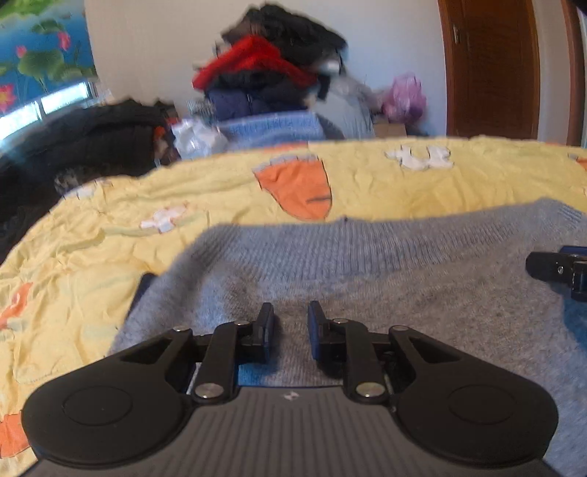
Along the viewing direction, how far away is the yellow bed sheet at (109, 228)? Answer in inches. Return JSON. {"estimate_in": 11.9}
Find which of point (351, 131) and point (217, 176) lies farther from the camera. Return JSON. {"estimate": "point (351, 131)"}
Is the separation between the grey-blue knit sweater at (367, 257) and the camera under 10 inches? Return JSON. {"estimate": true}
